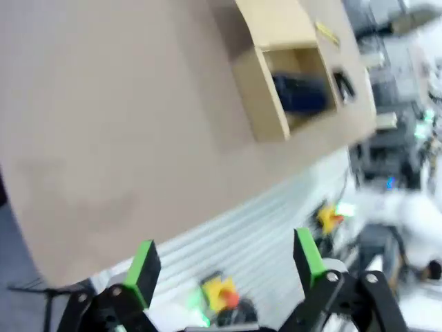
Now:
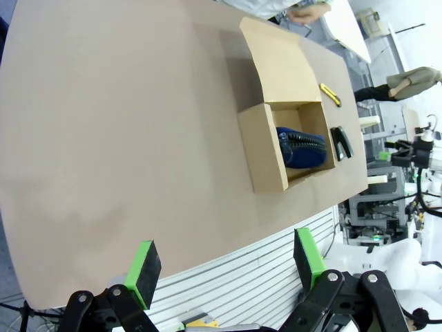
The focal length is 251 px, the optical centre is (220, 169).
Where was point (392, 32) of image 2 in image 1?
out of view
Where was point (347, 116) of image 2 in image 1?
[348, 55]
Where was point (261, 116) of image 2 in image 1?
[253, 62]
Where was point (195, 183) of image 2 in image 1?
[191, 140]
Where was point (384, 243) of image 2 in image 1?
[397, 186]
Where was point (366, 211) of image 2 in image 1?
[377, 152]
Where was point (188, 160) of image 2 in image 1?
[181, 118]
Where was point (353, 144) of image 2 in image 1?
[357, 85]
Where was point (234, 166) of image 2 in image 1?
[231, 117]
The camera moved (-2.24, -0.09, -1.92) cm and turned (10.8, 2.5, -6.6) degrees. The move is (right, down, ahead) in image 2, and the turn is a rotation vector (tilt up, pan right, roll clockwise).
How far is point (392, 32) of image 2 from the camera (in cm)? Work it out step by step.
Same point in image 1: out of view, so can't triangulate
Depth ~ 251.9 cm
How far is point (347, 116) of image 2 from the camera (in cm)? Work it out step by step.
Same point in image 1: (348, 55)
Lens distortion: too large to triangulate
Depth ~ 90.9 cm
